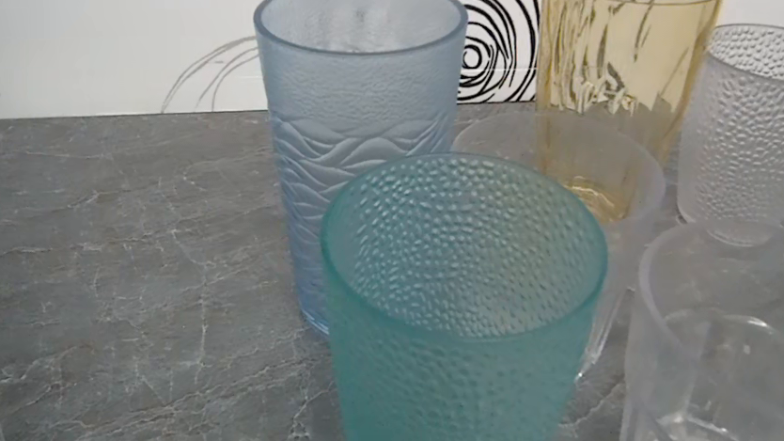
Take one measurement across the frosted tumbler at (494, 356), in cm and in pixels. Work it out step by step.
Physical span ≈ 6.7 cm
Edges: (334, 370), (584, 349)
Apparent span = √((584 - 334)² + (370 - 349)²) = 251 px
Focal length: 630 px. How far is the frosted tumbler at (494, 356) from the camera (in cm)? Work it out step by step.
Depth = focal length × physical span / apparent span = 630 × 6.7 / 251 = 16.8 cm
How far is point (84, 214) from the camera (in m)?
0.374
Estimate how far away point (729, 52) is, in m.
0.353
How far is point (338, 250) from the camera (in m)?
0.181
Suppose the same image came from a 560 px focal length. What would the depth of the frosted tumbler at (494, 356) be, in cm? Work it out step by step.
Depth = focal length × physical span / apparent span = 560 × 6.7 / 251 = 14.9 cm
